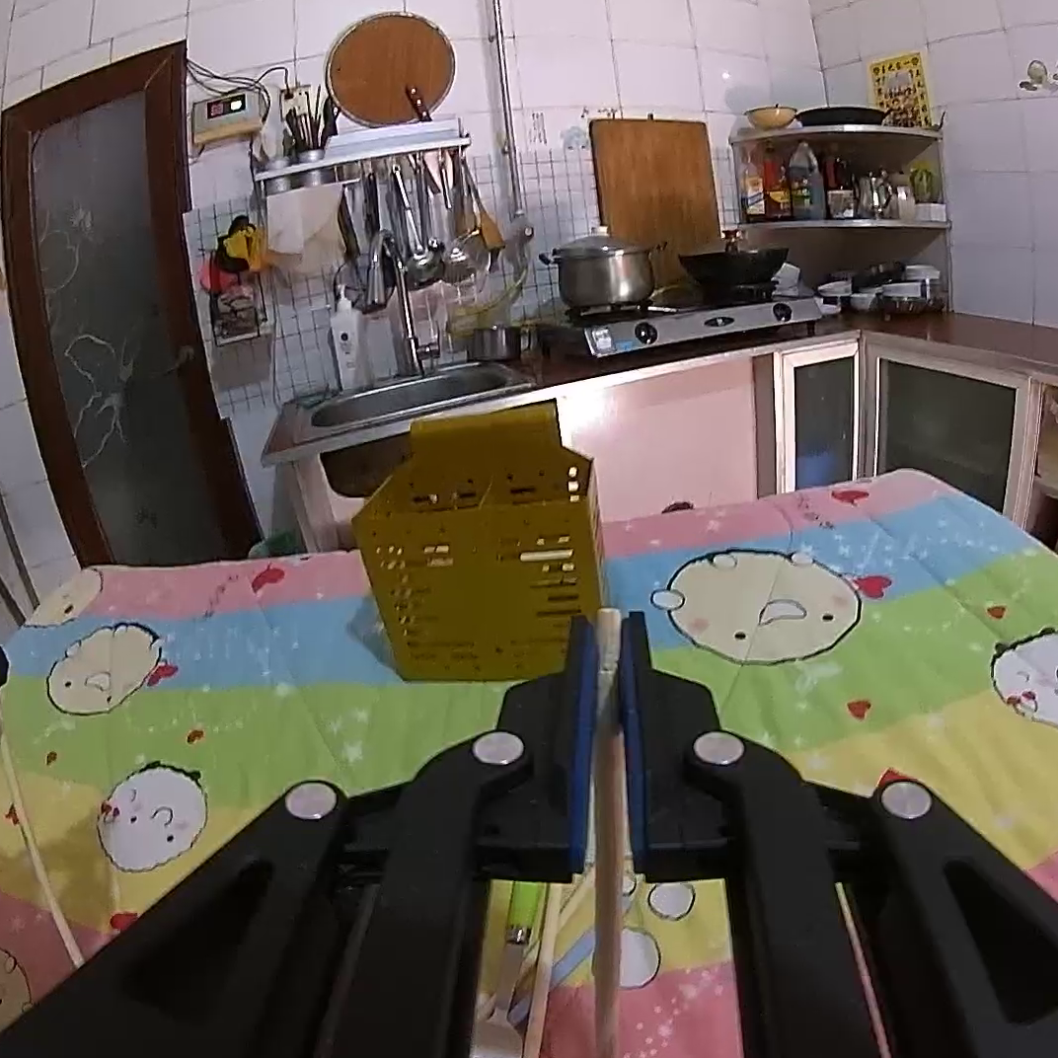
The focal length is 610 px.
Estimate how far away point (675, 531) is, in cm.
54.7
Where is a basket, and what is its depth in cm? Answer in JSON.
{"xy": [478, 538], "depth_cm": 36.2}
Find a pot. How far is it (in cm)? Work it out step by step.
Pixel: (603, 270)
Endpoints: (558, 271), (652, 267)
Apparent size = sqrt((652 - 558)^2 + (271 - 267)^2) = 94 px
Actual size ≈ 23.5 cm
Depth = focal length * actual size / apparent size = 610 * 23.5 / 94 = 152.5 cm
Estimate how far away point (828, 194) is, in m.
1.846
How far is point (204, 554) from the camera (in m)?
1.552
